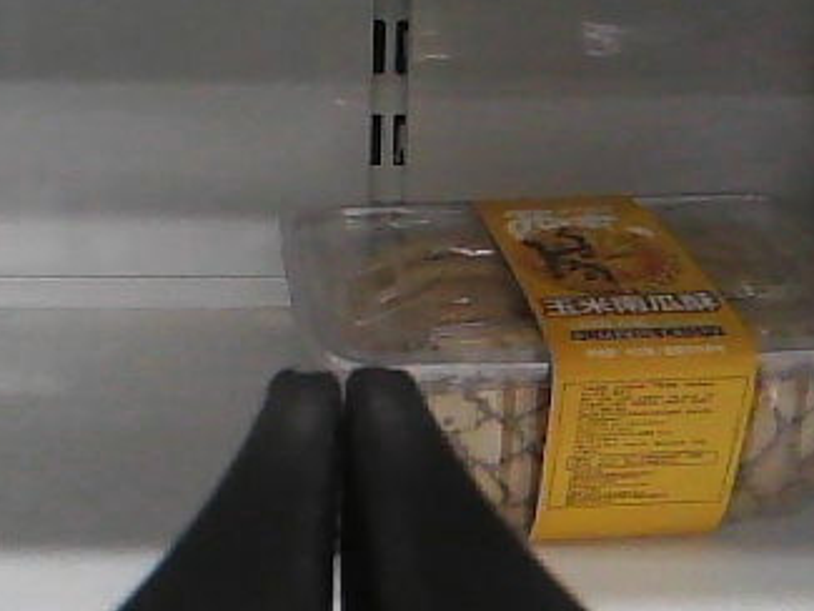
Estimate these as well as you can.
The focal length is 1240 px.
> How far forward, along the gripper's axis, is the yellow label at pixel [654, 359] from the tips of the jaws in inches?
11 in
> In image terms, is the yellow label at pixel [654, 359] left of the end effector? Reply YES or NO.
NO
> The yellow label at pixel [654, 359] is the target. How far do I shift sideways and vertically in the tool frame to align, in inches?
right by 4 in, down by 6 in
